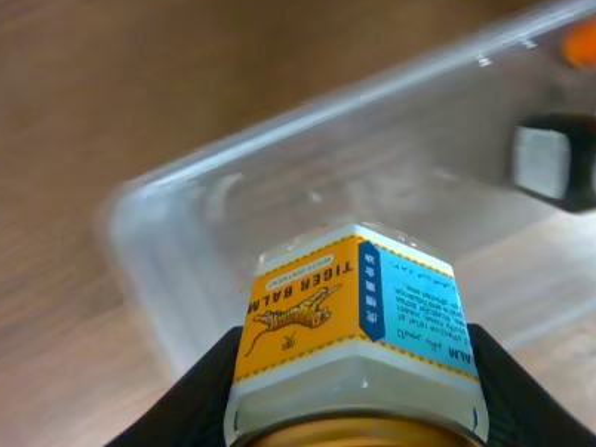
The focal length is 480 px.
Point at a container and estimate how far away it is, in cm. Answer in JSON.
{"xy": [355, 348], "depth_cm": 6.8}
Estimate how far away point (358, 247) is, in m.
0.087
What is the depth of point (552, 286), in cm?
32.6
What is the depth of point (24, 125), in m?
0.282
